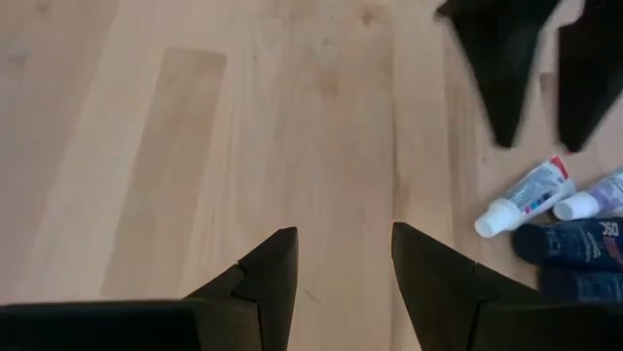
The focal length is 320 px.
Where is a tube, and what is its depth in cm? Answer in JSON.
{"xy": [546, 185], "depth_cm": 23.8}
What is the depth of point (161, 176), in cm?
21.9
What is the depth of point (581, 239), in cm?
22.0
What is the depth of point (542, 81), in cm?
28.9
